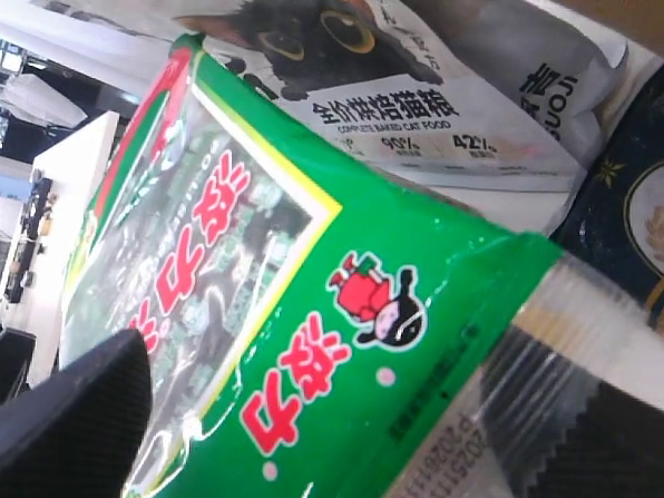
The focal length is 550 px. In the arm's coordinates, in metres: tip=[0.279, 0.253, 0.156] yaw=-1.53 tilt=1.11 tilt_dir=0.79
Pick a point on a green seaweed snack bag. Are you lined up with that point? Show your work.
Green seaweed snack bag: at (286, 290)
Going straight down, the gripper lands at: (314, 399)
Error right in the picture ≈ -0.001 m
Error up in the picture ≈ 0.023 m
Picture right, in the arm's axes = (cos(yaw), sin(yaw)) = (cos(-1.53), sin(-1.53)) = (0.041, -0.999)
Picture up, in the arm's axes = (-sin(yaw), cos(yaw)) = (0.999, 0.041)
Move = error right × picture right + error up × picture up = -0.001 × (0.041, -0.999) + 0.023 × (0.999, 0.041) = (0.023, 0.002) m
Goal = tip + move = (0.279, 0.253) + (0.023, 0.002) = (0.302, 0.255) m
Length of the move = √(0.023² + 0.002²) = 0.023 m
Lined up (within 0.02 m)? 0.023 ≥ 0.02, so no
